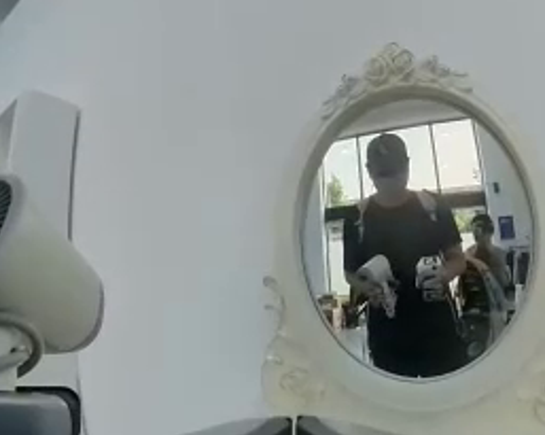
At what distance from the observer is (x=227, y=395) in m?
0.696

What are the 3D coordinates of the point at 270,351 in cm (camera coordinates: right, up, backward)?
(-0.8, -28.6, -64.9)

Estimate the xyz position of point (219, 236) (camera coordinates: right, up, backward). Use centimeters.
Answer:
(-12.7, -4.5, -76.6)

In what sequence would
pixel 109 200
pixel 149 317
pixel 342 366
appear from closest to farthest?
pixel 342 366
pixel 149 317
pixel 109 200

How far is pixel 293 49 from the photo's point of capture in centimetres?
73.5

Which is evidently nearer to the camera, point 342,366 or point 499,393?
point 499,393

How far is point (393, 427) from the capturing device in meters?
0.504

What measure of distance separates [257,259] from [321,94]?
0.387 meters

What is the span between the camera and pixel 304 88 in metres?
0.704

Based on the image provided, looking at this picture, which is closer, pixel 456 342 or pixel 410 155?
pixel 456 342

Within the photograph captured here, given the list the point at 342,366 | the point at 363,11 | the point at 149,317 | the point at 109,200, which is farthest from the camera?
the point at 109,200

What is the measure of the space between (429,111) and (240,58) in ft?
1.626

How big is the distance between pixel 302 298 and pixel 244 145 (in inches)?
15.01

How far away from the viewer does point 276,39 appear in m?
0.766

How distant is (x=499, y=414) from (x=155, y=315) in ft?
2.793

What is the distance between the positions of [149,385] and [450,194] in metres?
0.930

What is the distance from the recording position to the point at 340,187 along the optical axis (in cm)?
65.8

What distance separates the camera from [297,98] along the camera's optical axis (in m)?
0.708

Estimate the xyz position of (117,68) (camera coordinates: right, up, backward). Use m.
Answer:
(-0.585, 0.569, -1.136)

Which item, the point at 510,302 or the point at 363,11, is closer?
the point at 510,302

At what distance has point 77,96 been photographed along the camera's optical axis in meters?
1.279

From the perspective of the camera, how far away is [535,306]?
0.417m

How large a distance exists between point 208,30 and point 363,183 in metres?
0.667
